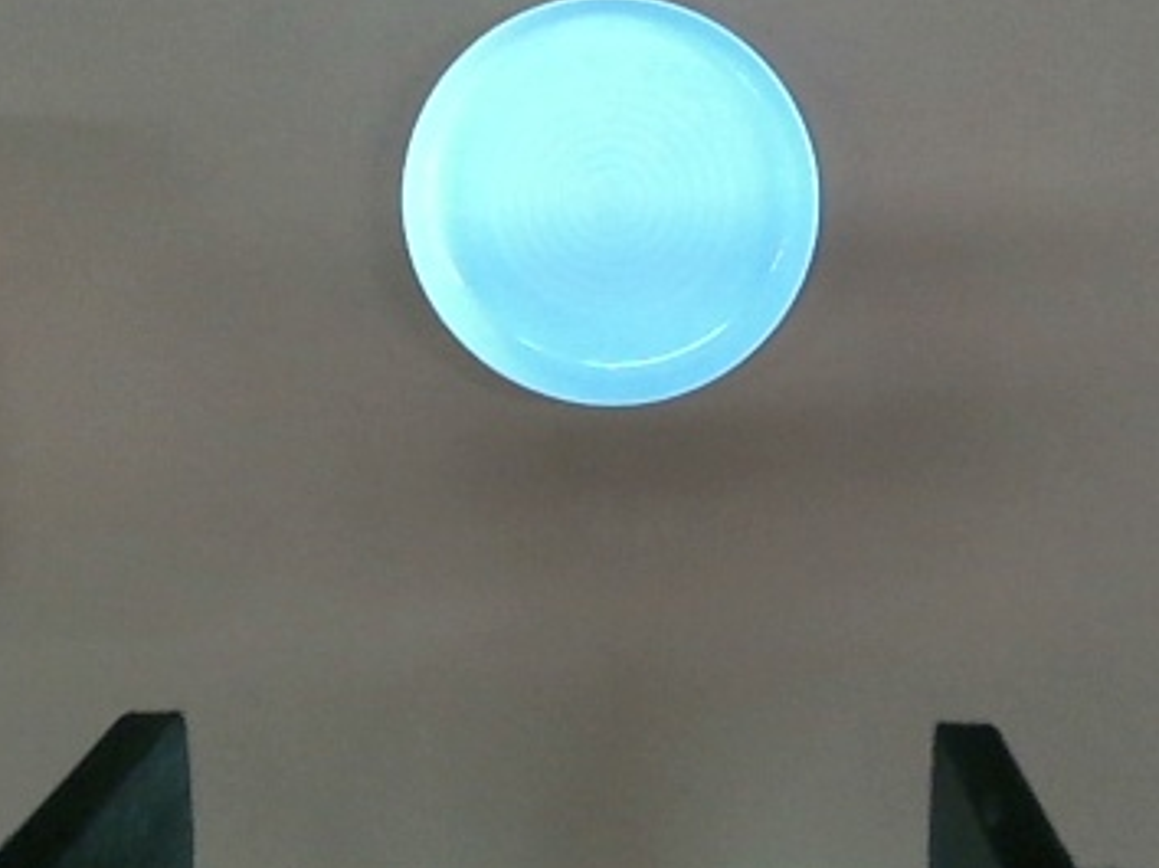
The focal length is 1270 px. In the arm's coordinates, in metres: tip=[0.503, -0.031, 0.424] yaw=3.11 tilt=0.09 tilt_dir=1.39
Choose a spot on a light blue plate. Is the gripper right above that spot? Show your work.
Light blue plate: at (610, 198)
Spot straight below the gripper: (635, 231)
Error right in the image ≈ -0.011 m
Error up in the image ≈ 0.016 m
Image right, in the arm's axes = (cos(yaw), sin(yaw)) = (cos(3.11), sin(3.11)) = (-1.000, 0.032)
Image up, in the arm's axes = (-sin(yaw), cos(yaw)) = (-0.032, -1.000)
Move = error right × image right + error up × image up = -0.011 × (-1.000, 0.032) + 0.016 × (-0.032, -1.000) = (0.010, -0.016) m
New position = tip + move = (0.503, -0.031) + (0.010, -0.016) = (0.513, -0.047) m
Distance to move = √(0.010² + (-0.016)²) = 0.019 m
Lined up (within 0.02 m)? 0.019 < 0.02, so yes
